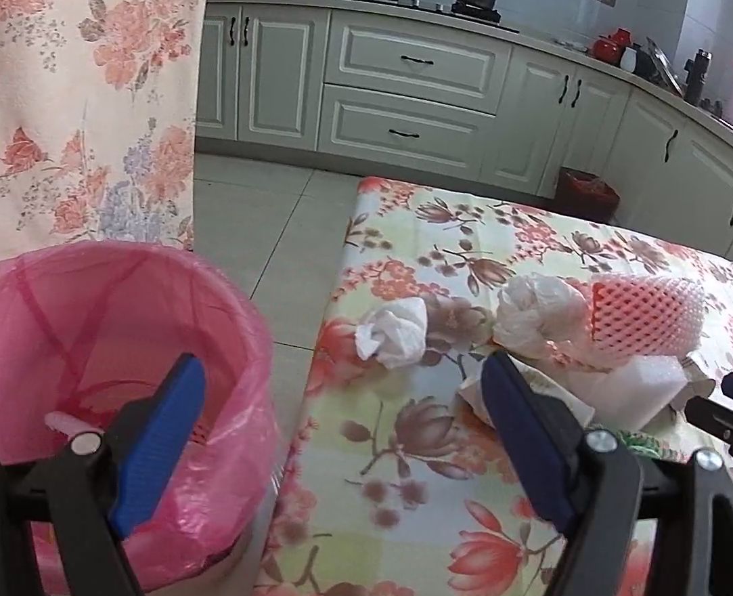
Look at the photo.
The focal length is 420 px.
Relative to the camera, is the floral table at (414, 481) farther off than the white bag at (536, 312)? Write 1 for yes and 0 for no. 0
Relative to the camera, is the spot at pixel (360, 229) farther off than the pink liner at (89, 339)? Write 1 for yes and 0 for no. 1
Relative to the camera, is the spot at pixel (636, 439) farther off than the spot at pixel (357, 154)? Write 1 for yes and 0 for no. 0
